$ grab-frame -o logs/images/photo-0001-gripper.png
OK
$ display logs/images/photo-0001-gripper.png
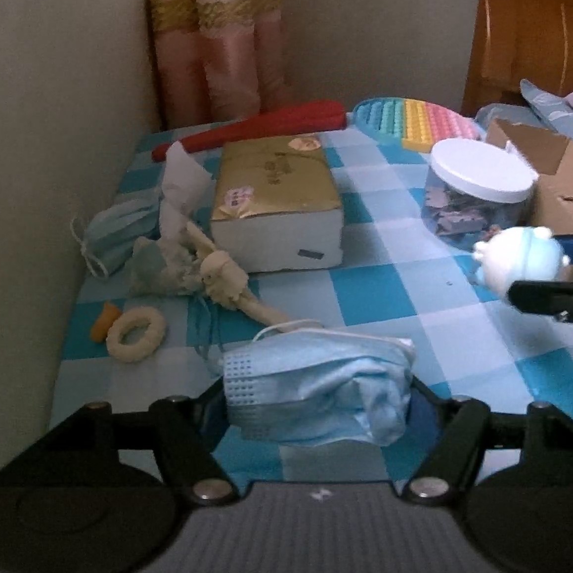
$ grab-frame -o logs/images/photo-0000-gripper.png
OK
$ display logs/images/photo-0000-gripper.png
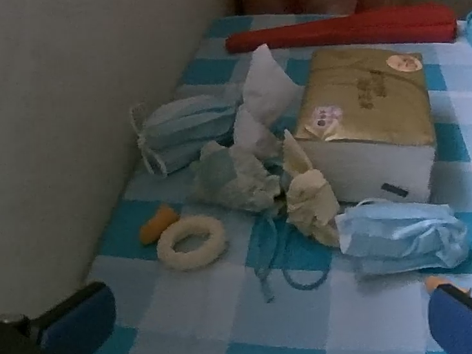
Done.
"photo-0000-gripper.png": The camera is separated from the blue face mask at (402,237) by 0.28 meters.
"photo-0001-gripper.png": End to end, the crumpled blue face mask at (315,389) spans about 0.07 meters.
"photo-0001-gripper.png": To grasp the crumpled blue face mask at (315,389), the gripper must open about 0.05 meters.
